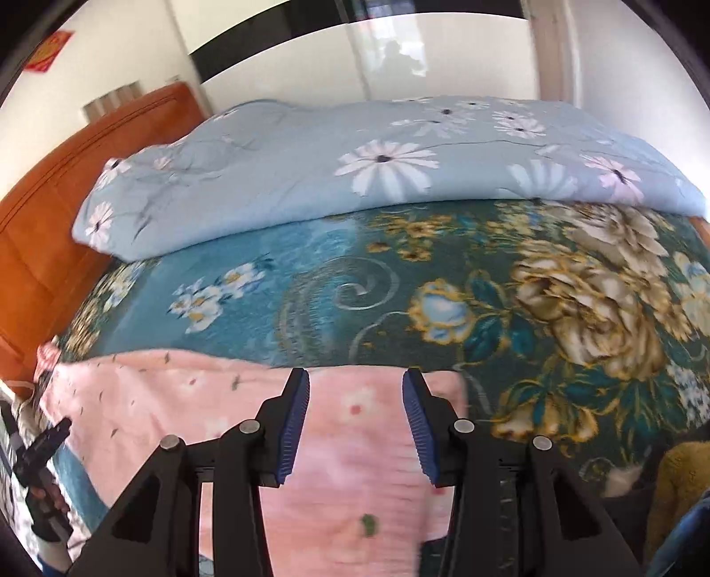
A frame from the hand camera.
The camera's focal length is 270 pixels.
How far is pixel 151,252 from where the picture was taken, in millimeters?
618 millimeters
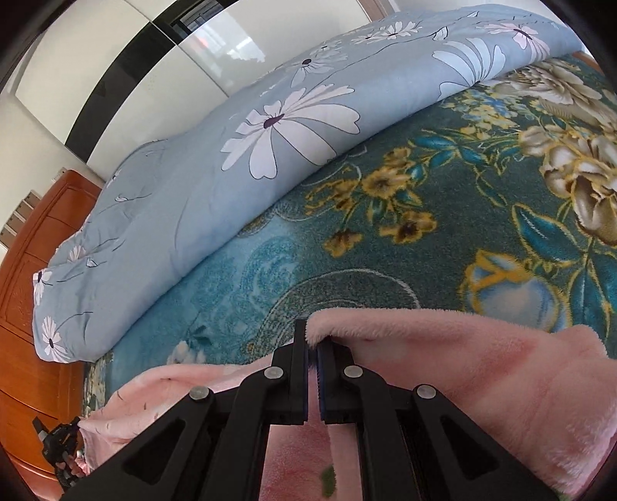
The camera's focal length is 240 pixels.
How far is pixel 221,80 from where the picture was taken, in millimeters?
1003 millimeters
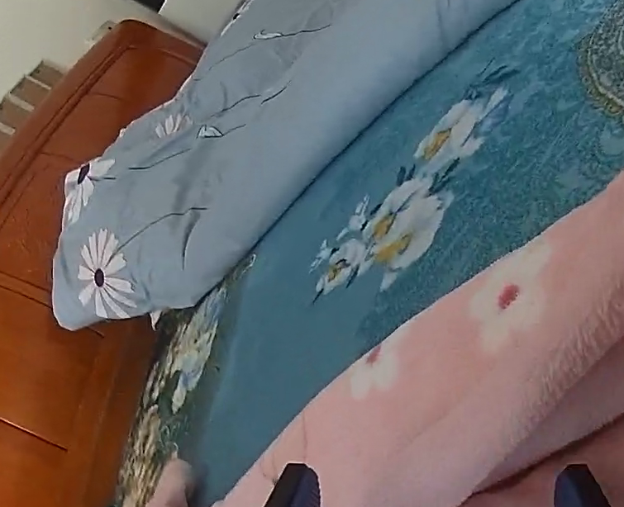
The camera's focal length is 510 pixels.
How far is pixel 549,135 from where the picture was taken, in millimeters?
255 millimeters
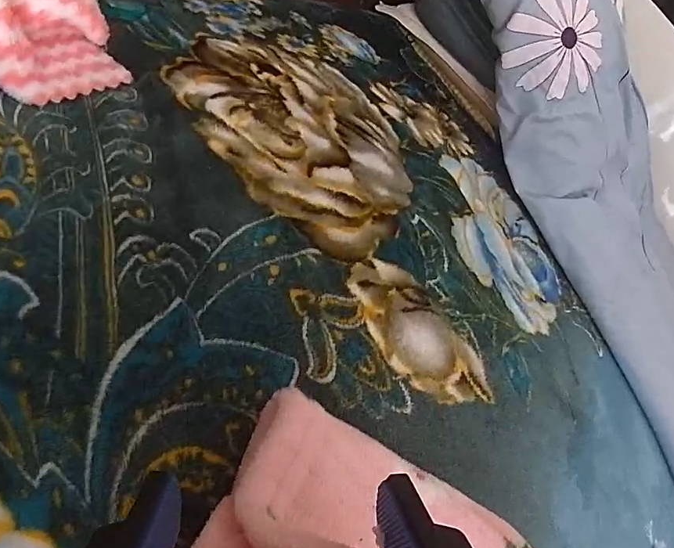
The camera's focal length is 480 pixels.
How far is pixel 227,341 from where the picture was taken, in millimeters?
205 millimeters
